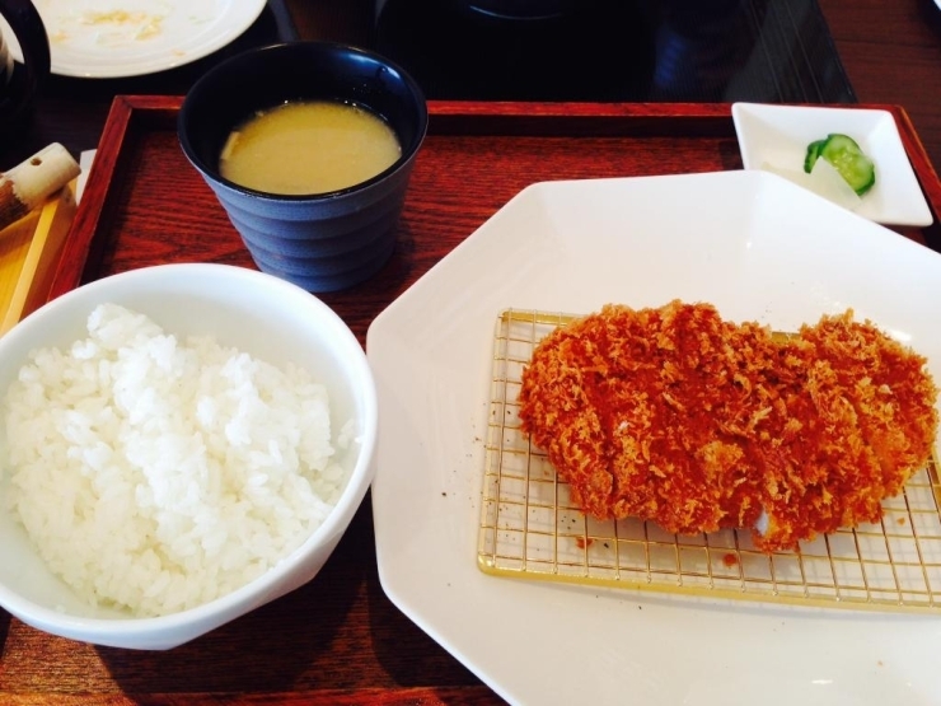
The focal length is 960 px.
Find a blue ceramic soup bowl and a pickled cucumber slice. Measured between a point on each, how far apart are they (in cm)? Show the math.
Blue ceramic soup bowl: pixel (313, 218), depth ~ 36.7 cm
Pickled cucumber slice: pixel (843, 160), depth ~ 46.8 cm
Difference in the image plane ~ 24.5 cm
Depth difference = 46.8 - 36.7 = 10.1 cm
Distance = sqrt(difference in the image plane**2 + depth difference**2) = sqrt(24.5**2 + 10.1**2) = 26.5 cm
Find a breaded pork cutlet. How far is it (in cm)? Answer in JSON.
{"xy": [726, 420], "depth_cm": 35.4}
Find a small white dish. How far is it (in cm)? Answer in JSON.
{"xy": [814, 124], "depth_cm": 48.4}
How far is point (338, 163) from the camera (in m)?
0.40
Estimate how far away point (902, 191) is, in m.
0.46
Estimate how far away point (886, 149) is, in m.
0.47
